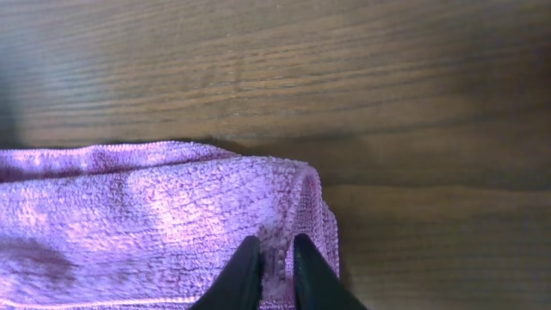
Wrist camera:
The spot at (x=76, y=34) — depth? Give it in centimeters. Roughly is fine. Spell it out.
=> Twenty-four centimetres
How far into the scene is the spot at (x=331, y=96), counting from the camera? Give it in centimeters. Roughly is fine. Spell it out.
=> Sixteen centimetres
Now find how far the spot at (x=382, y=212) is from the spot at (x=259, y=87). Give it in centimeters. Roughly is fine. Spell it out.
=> Ten centimetres
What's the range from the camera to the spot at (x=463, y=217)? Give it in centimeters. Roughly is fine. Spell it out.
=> Thirteen centimetres
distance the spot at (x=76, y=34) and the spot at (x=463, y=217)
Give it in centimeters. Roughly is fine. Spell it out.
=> Thirty-one centimetres
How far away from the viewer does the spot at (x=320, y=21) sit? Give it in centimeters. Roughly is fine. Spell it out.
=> Eighteen centimetres
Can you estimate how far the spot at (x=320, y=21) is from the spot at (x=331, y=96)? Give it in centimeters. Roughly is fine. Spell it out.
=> Five centimetres
